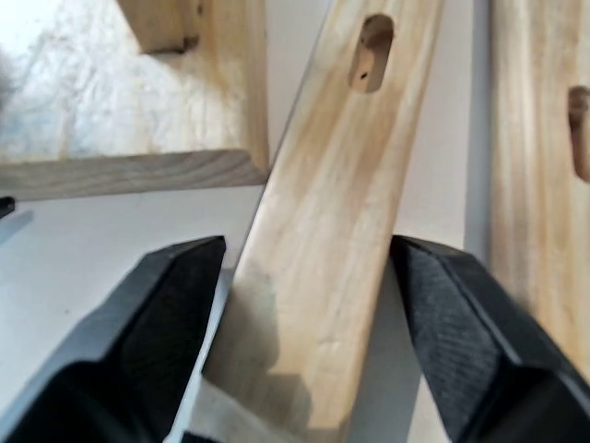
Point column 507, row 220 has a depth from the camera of 0.091 m.
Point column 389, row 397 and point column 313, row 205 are 0.065 m apart.
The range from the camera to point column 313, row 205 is 0.086 m.
